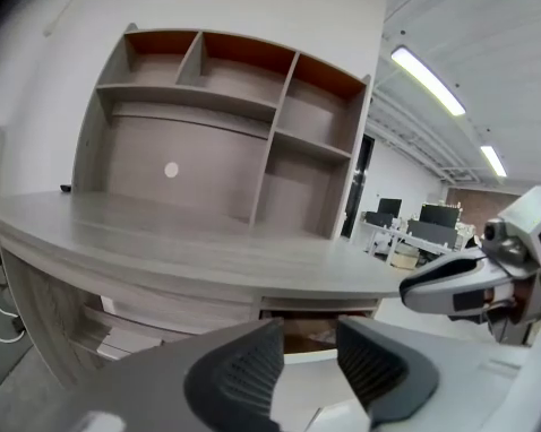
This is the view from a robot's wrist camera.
1. Is the distance from the camera to the point at (400, 112) greater than the distance to the point at (233, 212)? Return a boolean.
True
2. In three-dimensional space, how far apart are the point at (192, 113) and the point at (233, 212)? A rough figure will do.
~36 cm.
3. Does the point at (174, 209) appear deeper in the image than the point at (402, 241)? Return a boolean.
False
4. What's the distance from my viewpoint to the point at (192, 113)? A rough figure will do.
~52 cm.
5. 90 cm: is the point at (278, 166) farther than that from the camera? Return a boolean.
False
6. Distance between the point at (278, 166) and the point at (402, 241) please
A rough figure will do.
~282 cm.
7. How far is the point at (400, 112) to the point at (174, 209)? A rough figure will do.
~338 cm.
